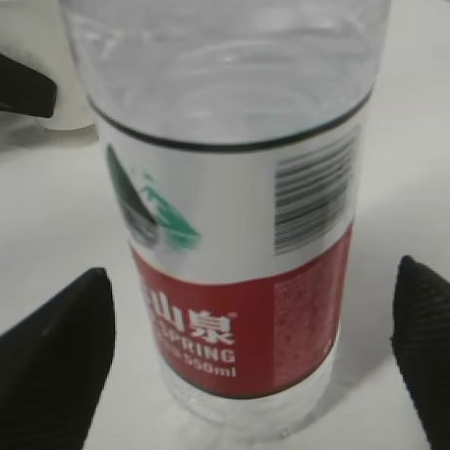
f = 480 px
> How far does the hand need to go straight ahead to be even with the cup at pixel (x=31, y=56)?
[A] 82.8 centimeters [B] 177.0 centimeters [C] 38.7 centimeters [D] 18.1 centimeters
[D]
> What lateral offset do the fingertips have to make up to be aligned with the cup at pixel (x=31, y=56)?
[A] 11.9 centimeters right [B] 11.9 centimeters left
[B]
